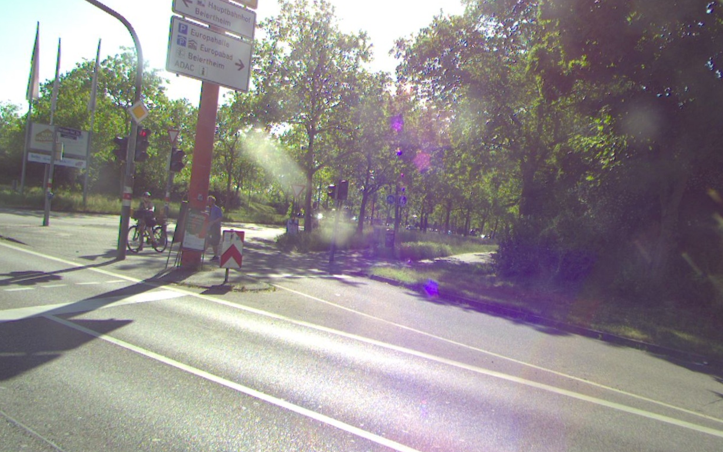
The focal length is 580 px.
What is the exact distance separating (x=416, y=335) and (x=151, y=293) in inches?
178

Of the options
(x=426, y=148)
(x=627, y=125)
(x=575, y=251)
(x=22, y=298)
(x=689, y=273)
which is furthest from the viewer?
(x=426, y=148)

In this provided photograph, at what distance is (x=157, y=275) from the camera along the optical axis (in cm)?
1260

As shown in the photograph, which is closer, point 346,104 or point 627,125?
point 627,125

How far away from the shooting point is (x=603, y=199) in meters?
17.6

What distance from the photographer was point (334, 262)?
73.9ft

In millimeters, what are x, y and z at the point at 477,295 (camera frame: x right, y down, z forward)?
(2876, 1656, 14157)

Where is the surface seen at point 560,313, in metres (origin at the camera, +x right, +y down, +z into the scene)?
(4.39, 1.85, 12.48)

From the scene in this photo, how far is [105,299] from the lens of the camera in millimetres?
8784

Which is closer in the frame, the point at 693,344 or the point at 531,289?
the point at 693,344

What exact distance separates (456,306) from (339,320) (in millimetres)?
4678

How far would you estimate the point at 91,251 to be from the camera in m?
15.6

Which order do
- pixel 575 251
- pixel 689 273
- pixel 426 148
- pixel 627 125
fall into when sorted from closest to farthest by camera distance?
pixel 627 125
pixel 689 273
pixel 575 251
pixel 426 148

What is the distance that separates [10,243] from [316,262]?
10102 mm

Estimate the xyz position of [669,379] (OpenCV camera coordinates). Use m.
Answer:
(4.34, 2.08, 7.86)

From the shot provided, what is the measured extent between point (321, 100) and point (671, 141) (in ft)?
80.6

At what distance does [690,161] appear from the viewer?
11.5 meters

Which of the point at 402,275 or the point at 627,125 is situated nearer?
the point at 627,125

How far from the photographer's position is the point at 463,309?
42.8 feet

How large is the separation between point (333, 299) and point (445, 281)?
6390mm

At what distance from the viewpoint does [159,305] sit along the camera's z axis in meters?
8.85

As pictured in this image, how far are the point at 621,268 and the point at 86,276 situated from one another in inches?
489

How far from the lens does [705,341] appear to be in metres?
10.7
